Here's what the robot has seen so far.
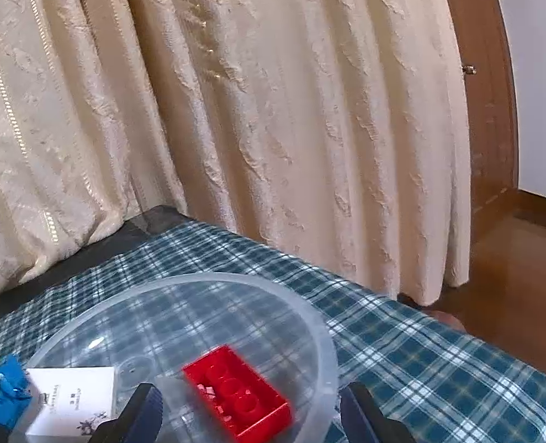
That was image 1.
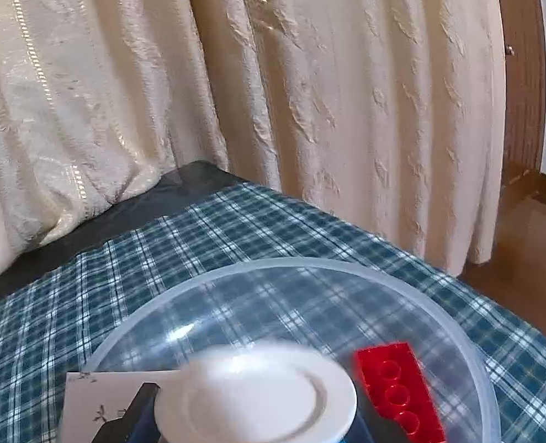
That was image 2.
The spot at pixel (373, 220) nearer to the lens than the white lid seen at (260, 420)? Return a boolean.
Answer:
False
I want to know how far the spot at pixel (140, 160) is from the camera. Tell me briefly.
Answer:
The spot at pixel (140, 160) sits 20.2 inches from the camera.
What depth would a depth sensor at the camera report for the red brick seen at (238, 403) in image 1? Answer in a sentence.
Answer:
The depth at the red brick seen at (238, 403) in image 1 is 5.9 inches.
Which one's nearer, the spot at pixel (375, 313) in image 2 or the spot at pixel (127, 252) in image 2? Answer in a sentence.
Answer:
Checking the spot at pixel (375, 313) in image 2 against the spot at pixel (127, 252) in image 2, the one with less depth is the spot at pixel (375, 313) in image 2.
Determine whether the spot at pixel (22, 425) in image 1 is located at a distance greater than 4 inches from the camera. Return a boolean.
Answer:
True
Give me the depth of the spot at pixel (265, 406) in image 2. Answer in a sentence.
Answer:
The spot at pixel (265, 406) in image 2 appears at a camera distance of 3.6 inches.
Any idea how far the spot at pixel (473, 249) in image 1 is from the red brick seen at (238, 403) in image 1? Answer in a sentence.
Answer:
distance from the spot at pixel (473, 249) in image 1 to the red brick seen at (238, 403) in image 1 is roughly 70.1 inches
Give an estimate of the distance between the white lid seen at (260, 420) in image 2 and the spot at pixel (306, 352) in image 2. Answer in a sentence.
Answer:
Going straight from the white lid seen at (260, 420) in image 2 to the spot at pixel (306, 352) in image 2 covers 1.1 inches.
